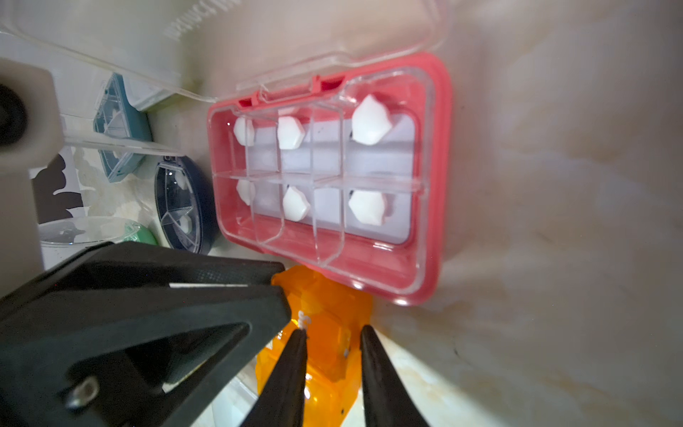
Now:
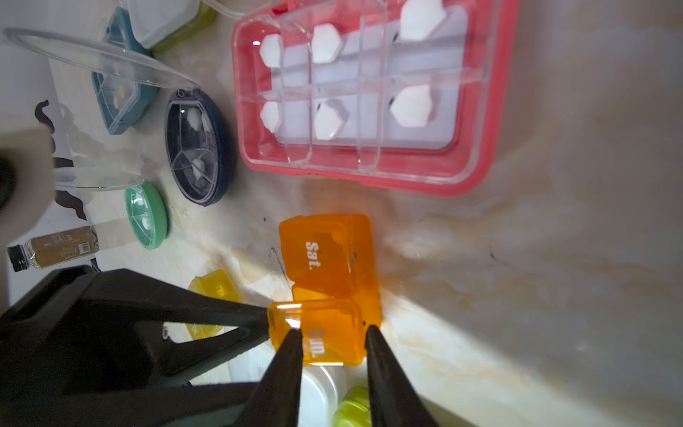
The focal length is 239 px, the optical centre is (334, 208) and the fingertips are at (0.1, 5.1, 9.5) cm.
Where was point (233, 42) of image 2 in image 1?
[208, 123]
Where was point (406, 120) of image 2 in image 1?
[363, 216]
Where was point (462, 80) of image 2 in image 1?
[411, 188]
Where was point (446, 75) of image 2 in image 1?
[396, 181]
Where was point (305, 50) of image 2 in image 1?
[273, 133]
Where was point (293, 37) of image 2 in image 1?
[261, 123]
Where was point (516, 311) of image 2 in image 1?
[483, 412]
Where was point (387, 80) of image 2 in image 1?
[345, 176]
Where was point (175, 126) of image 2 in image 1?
[161, 187]
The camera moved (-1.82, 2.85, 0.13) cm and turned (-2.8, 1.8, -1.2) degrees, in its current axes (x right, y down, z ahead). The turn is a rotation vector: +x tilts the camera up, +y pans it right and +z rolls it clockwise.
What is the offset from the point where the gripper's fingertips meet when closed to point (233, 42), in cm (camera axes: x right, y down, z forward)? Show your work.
Match in image 1: (208, 123)
Lens distortion: small, but non-square pixels can throw off triangulation
Estimated depth: about 11.8 cm
Right of the camera: about -5.0 cm
Down from the camera: about -7.6 cm
Offset = (right, down, depth) - fingertips = (-5.0, -7.6, 11.8) - (0.1, 5.1, 9.5) = (-5.1, -12.7, 2.3) cm
Between the fingers? no
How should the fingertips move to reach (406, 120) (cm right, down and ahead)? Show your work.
Match in image 1: (363, 216)
Lens distortion: small
Corrected for the turn = (363, 216) rotated by (2.8, -1.8, 1.2) degrees = (355, 205)
Shift in y = 205 - 120 = 85 px
Pixels from centre = 205 - 208 = -3 px
Depth = (focal length * move down - pixels from centre * move ahead) / shift = (239 * 2.85 - (-3) * 0.13) / 85 = (681.15 - (-0.39)) / 85 = 681.54 / 85 = 8.0 cm
Right of the camera: about 2.4 cm
Down from the camera: about -2.7 cm
Offset = (right, down, depth) - fingertips = (2.4, -2.7, 8.0) - (0.1, 5.1, 9.5) = (2.3, -7.8, -1.5) cm
Between the fingers? no
